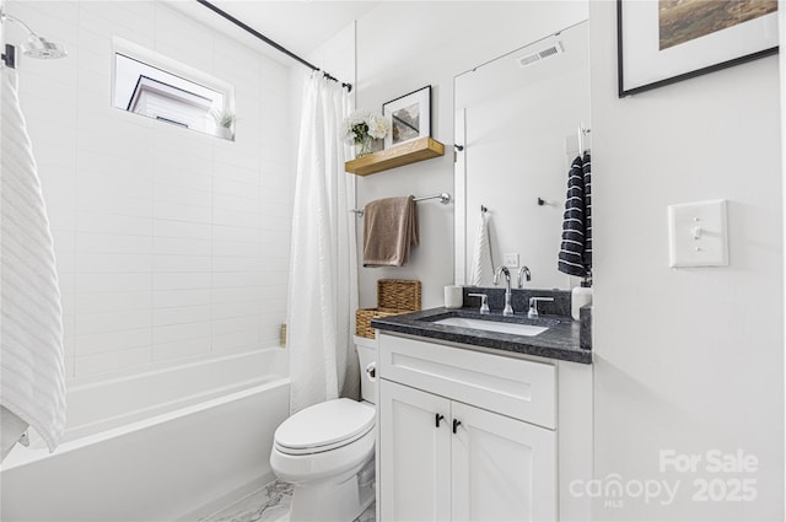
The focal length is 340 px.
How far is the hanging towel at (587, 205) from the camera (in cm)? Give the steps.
Endpoints: (586, 151), (589, 274)
Actual size: about 37.0 cm
Apparent size = sqrt((589 - 586)^2 + (274 - 151)^2) = 123 px
Distance = focal length * actual size / apparent size = 340 * 37.0 / 123 = 102.3 cm
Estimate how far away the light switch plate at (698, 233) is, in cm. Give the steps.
Endpoints: (698, 201), (698, 267)
Actual size: about 12.4 cm
Apparent size = 267 - 201 = 66 px
Distance = focal length * actual size / apparent size = 340 * 12.4 / 66 = 63.9 cm
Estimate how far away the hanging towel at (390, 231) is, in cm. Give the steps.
Endpoints: (390, 197), (390, 266)
Actual size: about 37.4 cm
Apparent size = 266 - 197 = 69 px
Distance = focal length * actual size / apparent size = 340 * 37.4 / 69 = 184.3 cm
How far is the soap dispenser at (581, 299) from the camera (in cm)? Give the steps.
Endpoints: (590, 277), (575, 320)
Actual size: about 15.8 cm
Apparent size = sqrt((590 - 575)^2 + (320 - 277)^2) = 46 px
Distance = focal length * actual size / apparent size = 340 * 15.8 / 46 = 116.8 cm
